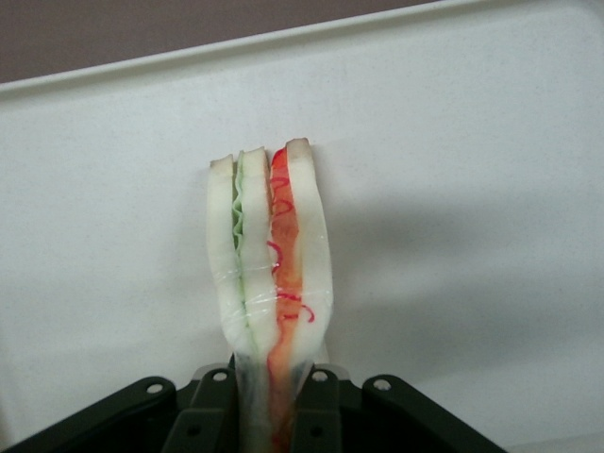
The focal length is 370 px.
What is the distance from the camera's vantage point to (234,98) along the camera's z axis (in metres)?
0.19

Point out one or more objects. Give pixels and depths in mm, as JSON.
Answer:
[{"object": "tray", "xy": [453, 237], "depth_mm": 198}, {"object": "sandwich", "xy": [269, 245], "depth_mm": 146}]

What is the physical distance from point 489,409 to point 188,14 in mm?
272

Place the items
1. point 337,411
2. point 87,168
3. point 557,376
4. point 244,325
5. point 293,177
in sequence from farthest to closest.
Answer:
point 557,376
point 87,168
point 293,177
point 244,325
point 337,411

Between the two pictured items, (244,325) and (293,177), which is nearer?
(244,325)

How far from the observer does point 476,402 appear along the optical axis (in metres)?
0.21

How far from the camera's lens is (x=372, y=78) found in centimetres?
18.6

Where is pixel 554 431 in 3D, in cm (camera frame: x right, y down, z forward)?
(14.8, 11.9, 21.6)

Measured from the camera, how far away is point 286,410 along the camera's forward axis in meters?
0.11

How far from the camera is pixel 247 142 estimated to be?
0.621 ft

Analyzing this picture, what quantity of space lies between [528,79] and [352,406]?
182 mm

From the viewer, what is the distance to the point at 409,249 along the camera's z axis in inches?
7.81

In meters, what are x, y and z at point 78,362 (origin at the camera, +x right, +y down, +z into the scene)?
(-0.128, 0.075, 0.207)

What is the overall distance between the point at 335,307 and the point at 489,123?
12.7cm

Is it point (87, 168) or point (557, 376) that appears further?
point (557, 376)

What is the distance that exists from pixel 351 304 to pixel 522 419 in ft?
0.41

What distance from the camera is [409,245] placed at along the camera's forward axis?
198 mm

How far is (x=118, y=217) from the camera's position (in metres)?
0.19
